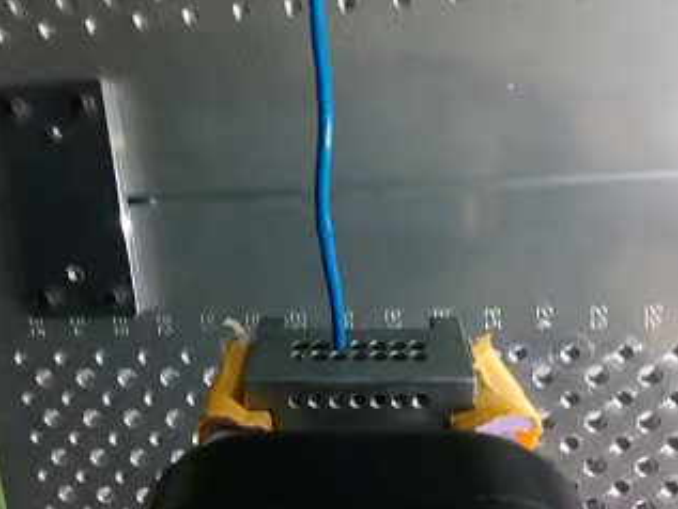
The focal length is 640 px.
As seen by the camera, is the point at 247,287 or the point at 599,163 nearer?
the point at 599,163

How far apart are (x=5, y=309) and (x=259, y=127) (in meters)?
0.144

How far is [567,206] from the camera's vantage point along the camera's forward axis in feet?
0.797

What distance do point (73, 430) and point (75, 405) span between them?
0.53 inches

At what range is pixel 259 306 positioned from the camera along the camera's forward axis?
271 millimetres

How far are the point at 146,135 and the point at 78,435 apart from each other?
0.472 feet

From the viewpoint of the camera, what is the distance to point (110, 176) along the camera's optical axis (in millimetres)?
264

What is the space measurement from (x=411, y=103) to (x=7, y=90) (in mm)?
163

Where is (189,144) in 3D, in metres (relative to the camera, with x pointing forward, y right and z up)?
(0.261, -0.060, 0.044)

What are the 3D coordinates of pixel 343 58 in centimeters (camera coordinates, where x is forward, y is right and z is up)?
(24.4, 0.2, 7.3)

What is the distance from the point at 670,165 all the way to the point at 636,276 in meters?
0.043

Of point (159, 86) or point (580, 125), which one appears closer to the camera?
point (580, 125)

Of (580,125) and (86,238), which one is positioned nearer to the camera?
(580,125)

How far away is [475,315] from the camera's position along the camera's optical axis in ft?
0.845

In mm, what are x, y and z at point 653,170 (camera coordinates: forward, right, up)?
(235, 115, 31)

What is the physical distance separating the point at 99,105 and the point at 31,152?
37 millimetres

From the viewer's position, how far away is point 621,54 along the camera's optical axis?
9.02 inches

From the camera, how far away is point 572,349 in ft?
0.835

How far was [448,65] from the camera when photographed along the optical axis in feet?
0.784

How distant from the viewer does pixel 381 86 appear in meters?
0.244

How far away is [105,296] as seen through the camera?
275 millimetres
